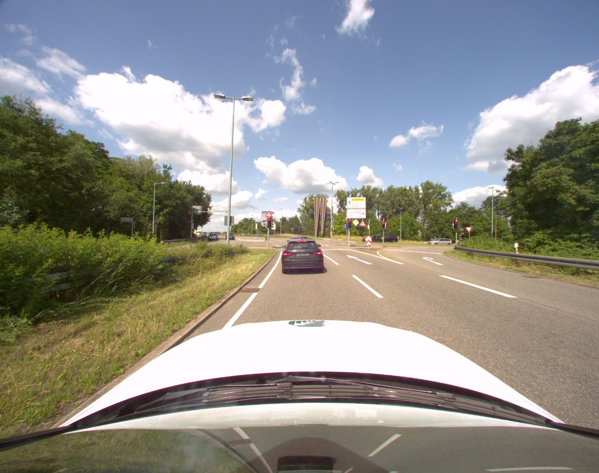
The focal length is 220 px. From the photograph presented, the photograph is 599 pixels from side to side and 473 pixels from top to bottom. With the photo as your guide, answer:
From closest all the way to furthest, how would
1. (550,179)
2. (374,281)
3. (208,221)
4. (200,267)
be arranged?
1. (374,281)
2. (200,267)
3. (550,179)
4. (208,221)

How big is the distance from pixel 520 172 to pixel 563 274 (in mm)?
22107

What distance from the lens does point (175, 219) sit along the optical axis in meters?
35.9

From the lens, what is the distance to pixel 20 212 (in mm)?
13633

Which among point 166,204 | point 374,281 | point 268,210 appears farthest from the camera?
point 166,204

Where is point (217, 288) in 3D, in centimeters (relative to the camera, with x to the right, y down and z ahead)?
(-227, 139, 592)

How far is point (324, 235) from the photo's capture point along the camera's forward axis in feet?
221

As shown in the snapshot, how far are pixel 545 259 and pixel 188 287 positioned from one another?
13.4m

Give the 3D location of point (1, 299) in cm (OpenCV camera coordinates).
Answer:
(-403, 84, 299)

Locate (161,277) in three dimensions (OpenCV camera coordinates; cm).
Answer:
(-376, 111, 593)

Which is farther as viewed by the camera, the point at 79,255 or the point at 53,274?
the point at 79,255

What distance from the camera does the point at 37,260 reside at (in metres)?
3.47

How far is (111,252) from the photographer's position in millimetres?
4558

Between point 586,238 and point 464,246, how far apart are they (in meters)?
6.71

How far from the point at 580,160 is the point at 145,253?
30.0 meters

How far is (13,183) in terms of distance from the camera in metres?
15.5

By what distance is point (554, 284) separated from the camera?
7303 millimetres

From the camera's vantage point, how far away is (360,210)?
2645 cm

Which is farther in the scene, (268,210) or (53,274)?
(268,210)

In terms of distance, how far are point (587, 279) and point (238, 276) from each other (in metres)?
11.8

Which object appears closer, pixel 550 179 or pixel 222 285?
pixel 222 285

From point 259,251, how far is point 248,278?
1087 centimetres

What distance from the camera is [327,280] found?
7.53 m
